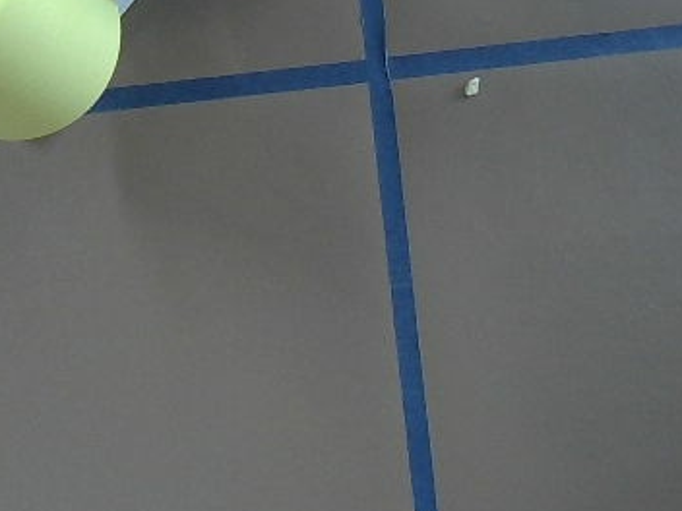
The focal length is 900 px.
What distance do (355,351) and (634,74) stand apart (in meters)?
0.167

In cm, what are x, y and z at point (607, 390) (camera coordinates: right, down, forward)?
(11.4, 5.8, 38.1)

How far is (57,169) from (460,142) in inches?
6.77

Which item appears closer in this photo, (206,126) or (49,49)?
(49,49)

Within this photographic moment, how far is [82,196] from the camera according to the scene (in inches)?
15.26

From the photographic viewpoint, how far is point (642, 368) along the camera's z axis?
38.1cm

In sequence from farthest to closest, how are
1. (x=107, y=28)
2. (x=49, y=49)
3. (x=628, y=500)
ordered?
(x=628, y=500)
(x=107, y=28)
(x=49, y=49)

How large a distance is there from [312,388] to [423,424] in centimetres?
5.0

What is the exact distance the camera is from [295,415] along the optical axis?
38.4 cm

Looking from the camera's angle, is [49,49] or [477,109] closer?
[49,49]

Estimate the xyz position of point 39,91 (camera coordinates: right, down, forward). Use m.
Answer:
(-0.091, -0.049, 0.276)

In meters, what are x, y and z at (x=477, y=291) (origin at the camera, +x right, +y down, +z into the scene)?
(0.058, 0.015, 0.383)

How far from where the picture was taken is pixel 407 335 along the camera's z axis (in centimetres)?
38.4

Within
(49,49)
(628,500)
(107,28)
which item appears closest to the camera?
(49,49)

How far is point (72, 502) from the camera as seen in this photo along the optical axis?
38.5 centimetres

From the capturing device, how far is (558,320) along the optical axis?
382mm

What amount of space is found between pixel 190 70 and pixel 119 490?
0.183m

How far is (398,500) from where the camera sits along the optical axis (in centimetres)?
38.2

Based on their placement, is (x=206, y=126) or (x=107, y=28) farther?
(x=206, y=126)

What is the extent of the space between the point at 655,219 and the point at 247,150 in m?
0.176

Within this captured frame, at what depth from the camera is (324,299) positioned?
0.385 meters

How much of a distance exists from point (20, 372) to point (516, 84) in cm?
24.5

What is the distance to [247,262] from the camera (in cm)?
38.6
